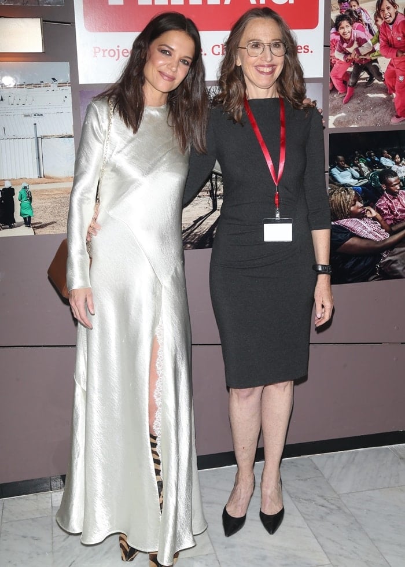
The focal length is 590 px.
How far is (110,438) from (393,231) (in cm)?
162

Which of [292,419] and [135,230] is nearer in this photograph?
[135,230]

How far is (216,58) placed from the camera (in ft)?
8.04

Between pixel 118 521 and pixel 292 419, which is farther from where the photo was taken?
pixel 292 419

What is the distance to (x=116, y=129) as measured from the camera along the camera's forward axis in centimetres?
196

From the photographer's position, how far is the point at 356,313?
2887 millimetres

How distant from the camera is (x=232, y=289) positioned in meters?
2.20

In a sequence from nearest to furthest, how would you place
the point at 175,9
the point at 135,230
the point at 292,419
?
1. the point at 135,230
2. the point at 175,9
3. the point at 292,419

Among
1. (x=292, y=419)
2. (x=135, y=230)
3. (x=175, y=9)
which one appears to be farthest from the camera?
(x=292, y=419)

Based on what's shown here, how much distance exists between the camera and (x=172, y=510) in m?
2.07

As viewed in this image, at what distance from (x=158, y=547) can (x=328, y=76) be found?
202cm

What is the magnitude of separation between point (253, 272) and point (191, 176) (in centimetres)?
43

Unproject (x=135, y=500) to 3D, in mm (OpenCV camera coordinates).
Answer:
(-242, 783, 2143)

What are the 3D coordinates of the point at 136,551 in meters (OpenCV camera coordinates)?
(-0.25, 1.02, 2.27)

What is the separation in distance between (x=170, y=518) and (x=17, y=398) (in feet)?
3.18

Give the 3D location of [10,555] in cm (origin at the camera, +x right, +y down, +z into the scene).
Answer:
(-74, 104, 228)

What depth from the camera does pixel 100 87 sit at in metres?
2.39

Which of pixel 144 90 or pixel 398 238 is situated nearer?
pixel 144 90

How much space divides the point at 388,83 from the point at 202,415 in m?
1.75

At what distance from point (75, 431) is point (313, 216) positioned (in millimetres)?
1202

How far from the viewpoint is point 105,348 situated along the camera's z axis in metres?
2.04

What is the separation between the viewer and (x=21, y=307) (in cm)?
256

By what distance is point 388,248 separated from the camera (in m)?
2.83
